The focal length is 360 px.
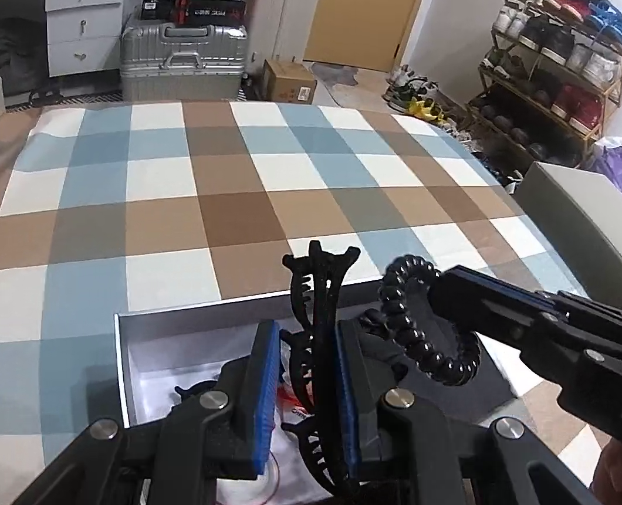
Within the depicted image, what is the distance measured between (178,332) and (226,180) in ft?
0.628

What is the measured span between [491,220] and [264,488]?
1.223ft

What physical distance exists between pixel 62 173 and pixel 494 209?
0.491m

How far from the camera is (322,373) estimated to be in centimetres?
11.1

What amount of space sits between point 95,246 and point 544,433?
14.73 inches

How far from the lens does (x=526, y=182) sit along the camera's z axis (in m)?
0.484

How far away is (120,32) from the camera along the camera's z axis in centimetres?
112.1

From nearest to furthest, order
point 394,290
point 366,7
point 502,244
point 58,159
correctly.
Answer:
point 394,290 < point 58,159 < point 502,244 < point 366,7

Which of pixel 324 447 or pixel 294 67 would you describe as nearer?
pixel 324 447

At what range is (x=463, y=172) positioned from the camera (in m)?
0.463

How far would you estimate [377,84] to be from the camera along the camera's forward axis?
2.009 m

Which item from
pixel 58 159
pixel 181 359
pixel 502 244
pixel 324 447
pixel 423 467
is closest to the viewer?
pixel 423 467

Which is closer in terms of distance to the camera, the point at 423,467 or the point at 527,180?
the point at 423,467

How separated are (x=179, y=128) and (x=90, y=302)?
24.0cm

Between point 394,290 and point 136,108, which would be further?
point 136,108

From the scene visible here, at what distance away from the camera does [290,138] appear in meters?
0.407

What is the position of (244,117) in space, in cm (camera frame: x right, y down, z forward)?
(-8.2, -16.6, 42.0)

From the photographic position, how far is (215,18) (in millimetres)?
1062

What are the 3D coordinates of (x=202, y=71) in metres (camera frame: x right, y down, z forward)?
(-0.396, -0.660, 1.164)

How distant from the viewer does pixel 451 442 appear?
6.3 centimetres

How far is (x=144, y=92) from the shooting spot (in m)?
1.127

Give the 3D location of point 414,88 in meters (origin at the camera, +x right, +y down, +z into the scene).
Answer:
(0.566, -0.884, 1.764)

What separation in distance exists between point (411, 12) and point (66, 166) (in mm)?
2395
